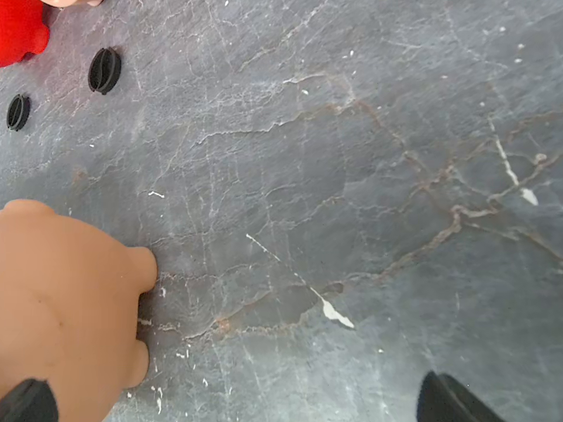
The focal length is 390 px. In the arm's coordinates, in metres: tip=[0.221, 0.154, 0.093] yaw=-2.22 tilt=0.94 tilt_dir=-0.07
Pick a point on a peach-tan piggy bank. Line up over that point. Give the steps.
Peach-tan piggy bank: at (31, 311)
Going straight down, the gripper lands at: (366, 355)
Offset right in the picture ≈ -0.123 m
Offset up in the picture ≈ 0.015 m
Picture right, in the arm's axes = (cos(yaw), sin(yaw)) = (cos(-2.22), sin(-2.22)) = (-0.605, -0.797)
Picture up, in the arm's axes = (-sin(yaw), cos(yaw)) = (0.797, -0.605)
Move = offset right × picture right + offset up × picture up = -0.123 × (-0.605, -0.797) + 0.015 × (0.797, -0.605) = (0.086, 0.089) m
Goal = tip + move = (0.221, 0.154) + (0.086, 0.089) = (0.307, 0.243) m
Length of the move = √(0.086² + 0.089²) = 0.124 m
Lined up before the move (within 0.02 m)? 0.124 ≥ 0.02, so no
